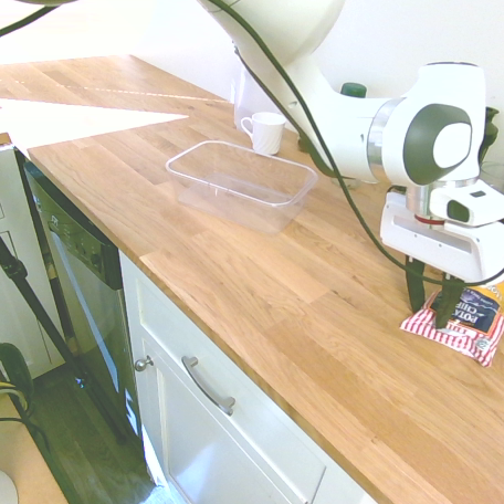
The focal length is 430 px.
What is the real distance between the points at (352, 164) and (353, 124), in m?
0.04
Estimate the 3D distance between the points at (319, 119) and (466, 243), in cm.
23.5
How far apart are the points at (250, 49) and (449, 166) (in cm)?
24.4
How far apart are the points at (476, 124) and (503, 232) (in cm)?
12.9
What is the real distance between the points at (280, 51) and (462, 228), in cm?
31.2
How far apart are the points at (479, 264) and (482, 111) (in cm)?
17.8
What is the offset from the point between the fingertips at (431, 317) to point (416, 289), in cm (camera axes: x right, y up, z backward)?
-2.1, 4.2, -0.7
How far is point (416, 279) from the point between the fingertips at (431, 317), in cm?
6.2
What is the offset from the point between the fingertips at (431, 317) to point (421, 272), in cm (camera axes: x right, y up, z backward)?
-1.5, 6.7, 0.0
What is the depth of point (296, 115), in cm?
47.8
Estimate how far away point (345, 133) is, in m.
0.49
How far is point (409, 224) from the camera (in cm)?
61.1
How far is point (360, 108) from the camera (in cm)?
48.5
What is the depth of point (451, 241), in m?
0.55
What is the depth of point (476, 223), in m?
0.49
